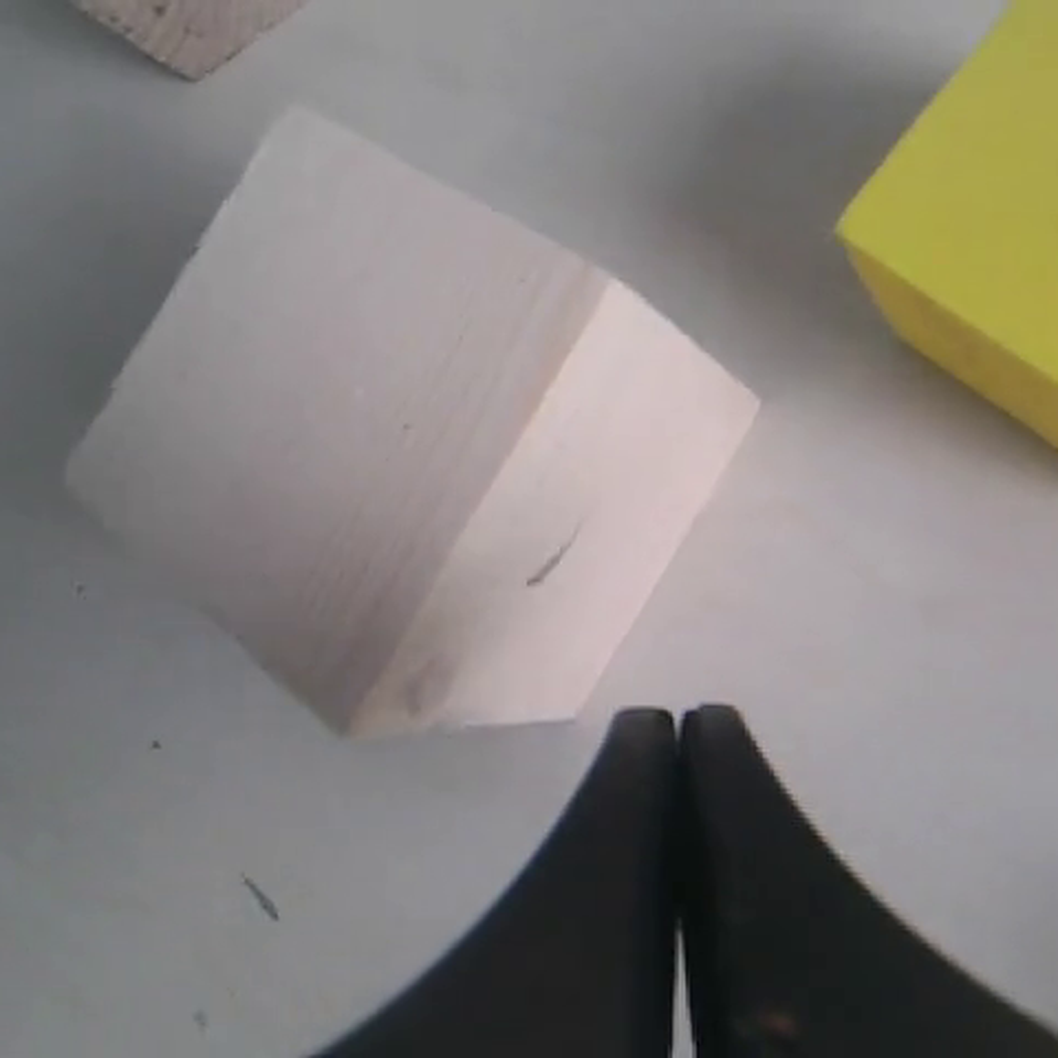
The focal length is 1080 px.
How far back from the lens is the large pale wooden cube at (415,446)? 17.1 centimetres
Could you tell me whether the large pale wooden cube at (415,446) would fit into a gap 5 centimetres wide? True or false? False
